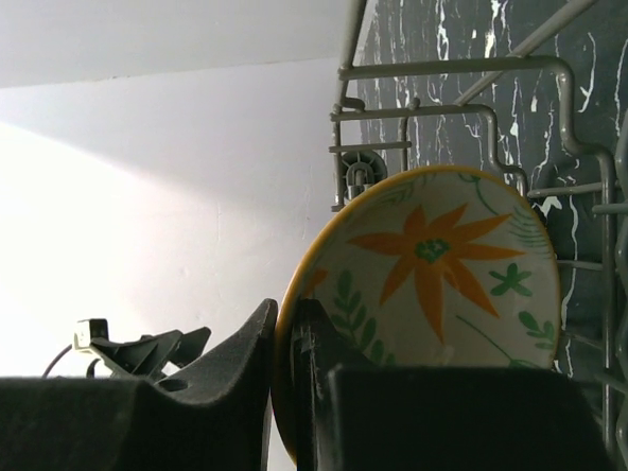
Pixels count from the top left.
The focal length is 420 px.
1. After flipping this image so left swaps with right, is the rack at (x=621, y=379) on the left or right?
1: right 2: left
2
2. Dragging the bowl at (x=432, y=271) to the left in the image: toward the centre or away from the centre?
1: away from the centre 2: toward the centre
2
